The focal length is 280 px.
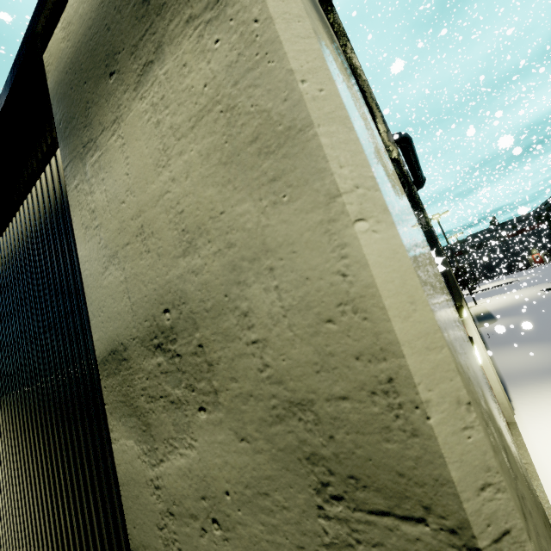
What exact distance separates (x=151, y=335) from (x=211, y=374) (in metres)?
0.23

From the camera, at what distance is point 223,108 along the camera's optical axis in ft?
1.91

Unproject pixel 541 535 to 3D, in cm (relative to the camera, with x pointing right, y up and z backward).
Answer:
(52, -51, -54)

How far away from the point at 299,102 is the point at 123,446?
0.99 metres

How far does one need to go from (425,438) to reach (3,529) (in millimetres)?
3421

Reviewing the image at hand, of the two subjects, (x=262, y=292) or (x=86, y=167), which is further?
(x=86, y=167)

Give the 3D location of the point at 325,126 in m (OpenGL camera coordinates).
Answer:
(0.08, 0.25, -0.47)

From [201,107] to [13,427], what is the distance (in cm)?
267

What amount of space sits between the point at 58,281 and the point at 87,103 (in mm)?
1074

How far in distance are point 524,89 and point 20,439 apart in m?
19.6

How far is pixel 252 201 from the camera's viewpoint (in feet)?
1.77

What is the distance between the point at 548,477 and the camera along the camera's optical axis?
443 cm

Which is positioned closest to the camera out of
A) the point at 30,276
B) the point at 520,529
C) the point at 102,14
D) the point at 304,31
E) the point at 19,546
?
the point at 520,529

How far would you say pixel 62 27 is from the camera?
1017 millimetres

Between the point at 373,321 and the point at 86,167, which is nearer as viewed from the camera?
the point at 373,321

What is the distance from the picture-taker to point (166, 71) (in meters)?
0.69

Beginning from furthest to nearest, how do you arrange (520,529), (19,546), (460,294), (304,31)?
(460,294) > (19,546) > (304,31) > (520,529)

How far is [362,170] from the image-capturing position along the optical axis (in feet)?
1.52

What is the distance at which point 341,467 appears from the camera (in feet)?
1.46

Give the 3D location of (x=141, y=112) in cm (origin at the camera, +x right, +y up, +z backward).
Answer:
(-36, 44, -74)

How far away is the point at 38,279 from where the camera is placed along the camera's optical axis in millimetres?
1728

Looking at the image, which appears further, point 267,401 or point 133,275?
point 133,275

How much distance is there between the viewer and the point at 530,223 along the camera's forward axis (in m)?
60.8
